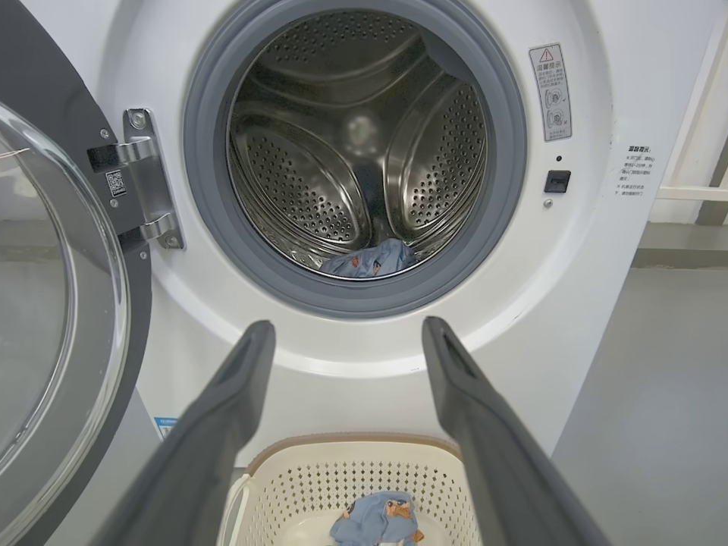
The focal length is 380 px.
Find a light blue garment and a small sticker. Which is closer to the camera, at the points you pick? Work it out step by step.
Light blue garment: at (364, 525), depth ≈ 46.7 cm
Small sticker: at (546, 55), depth ≈ 30.5 cm
Compare the depths: 30.5 < 46.7
Closer: small sticker
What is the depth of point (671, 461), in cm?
58.3
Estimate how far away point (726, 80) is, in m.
1.08
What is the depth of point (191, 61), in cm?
30.7
